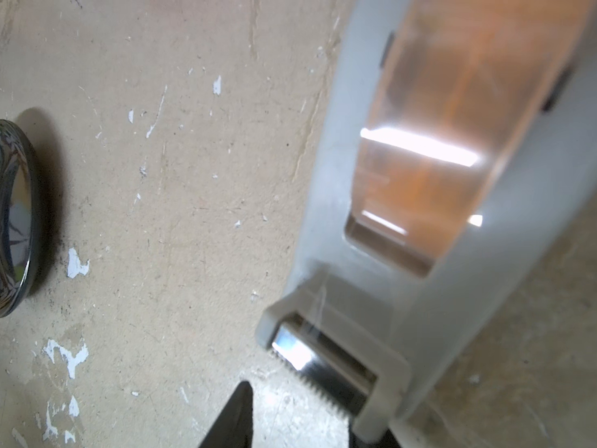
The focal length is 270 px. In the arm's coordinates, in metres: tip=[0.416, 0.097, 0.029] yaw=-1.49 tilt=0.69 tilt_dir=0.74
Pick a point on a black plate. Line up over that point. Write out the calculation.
Black plate: pixel (1, 205)
Spot straight below the gripper: (319, 378)
Gap right in the picture ≈ -0.293 m
Gap up in the picture ≈ 0.088 m
Picture right, in the arm's axes = (cos(yaw), sin(yaw)) = (cos(-1.49), sin(-1.49)) = (0.081, -0.997)
Picture up, in the arm's axes = (-sin(yaw), cos(yaw)) = (0.997, 0.081)
Move = gap right × picture right + gap up × picture up = -0.293 × (0.081, -0.997) + 0.088 × (0.997, 0.081) = (0.064, 0.299) m
Target = tip + move = (0.416, 0.097) + (0.064, 0.299) = (0.480, 0.396) m
Distance to move = √(0.064² + 0.299²) = 0.306 m
Lined up to begin with (within 0.02 m)? 0.306 ≥ 0.02, so no
